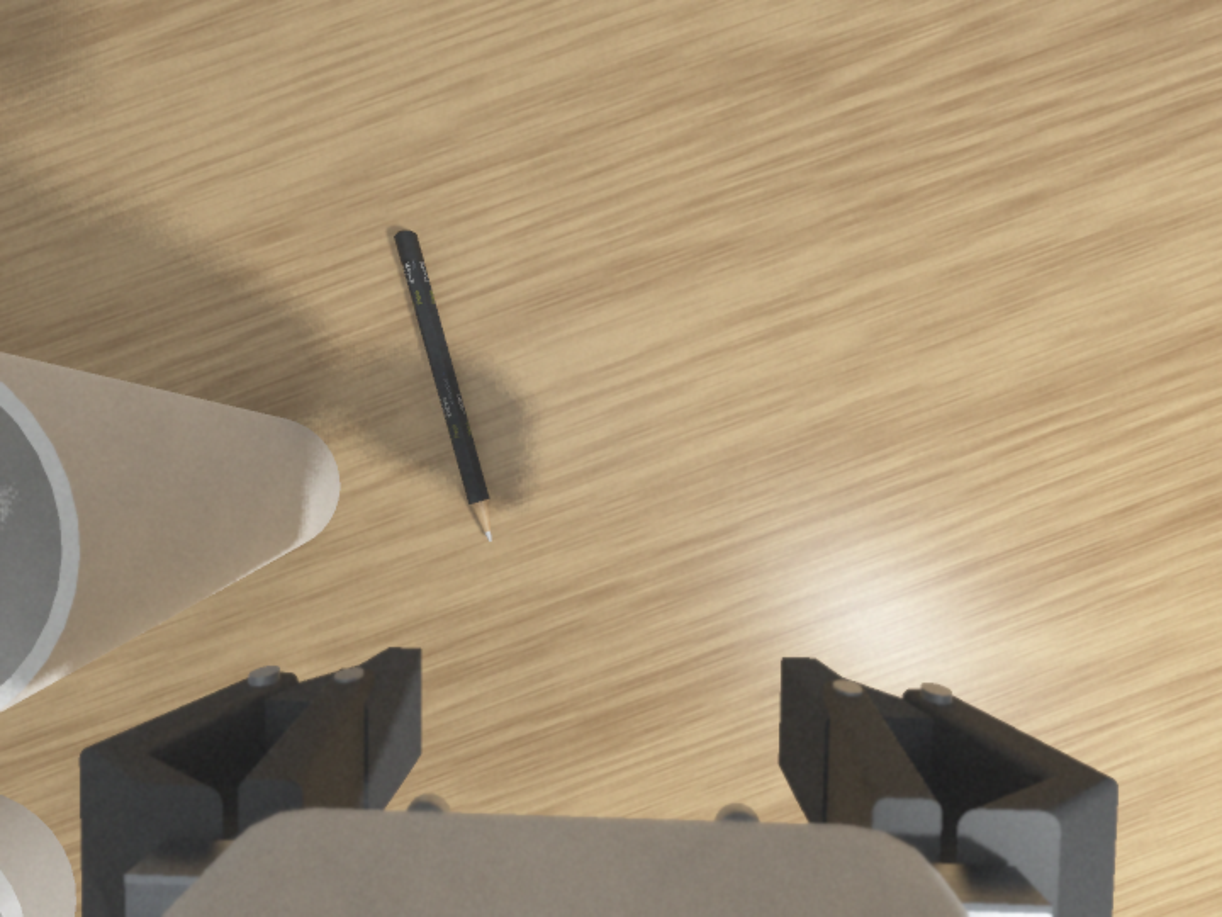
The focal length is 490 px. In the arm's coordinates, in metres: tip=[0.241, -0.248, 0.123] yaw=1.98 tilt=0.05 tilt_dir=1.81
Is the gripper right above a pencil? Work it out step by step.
Pencil: pixel (443, 376)
Where the gripper would land: (598, 583)
Gap right in the picture ≈ -0.060 m
Gap up in the picture ≈ 0.080 m
Picture right, in the arm's axes = (cos(yaw), sin(yaw)) = (cos(1.98), sin(1.98)) = (-0.398, 0.917)
Picture up, in the arm's axes = (-sin(yaw), cos(yaw)) = (-0.917, -0.398)
Move = gap right × picture right + gap up × picture up = -0.060 × (-0.398, 0.917) + 0.080 × (-0.917, -0.398) = (-0.049, -0.087) m
Goal = tip + move = (0.241, -0.248) + (-0.049, -0.087) = (0.192, -0.335) m
Distance to move = √((-0.049)² + (-0.087)²) = 0.100 m
Lined up (within 0.02 m)? 0.100 ≥ 0.02, so no
